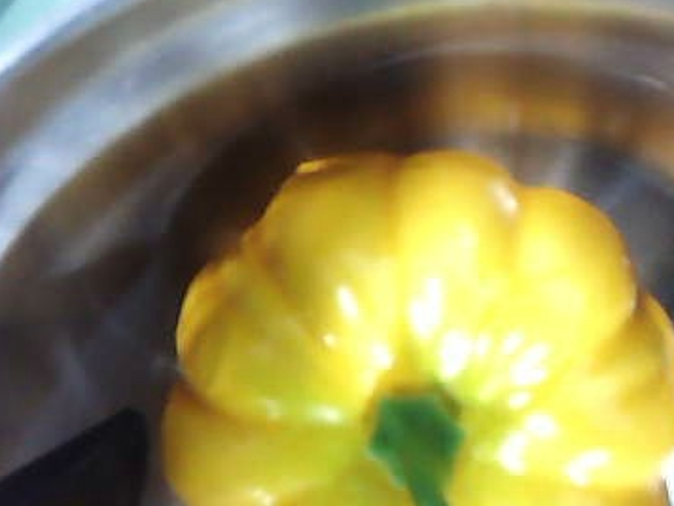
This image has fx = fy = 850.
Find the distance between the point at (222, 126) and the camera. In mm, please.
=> approx. 107mm
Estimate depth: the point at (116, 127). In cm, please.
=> approx. 9.4cm
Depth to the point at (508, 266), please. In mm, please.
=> approx. 109mm
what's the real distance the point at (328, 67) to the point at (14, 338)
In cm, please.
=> approx. 5.2cm
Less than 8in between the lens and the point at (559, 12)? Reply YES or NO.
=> YES
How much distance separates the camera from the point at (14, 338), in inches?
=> approx. 4.4in
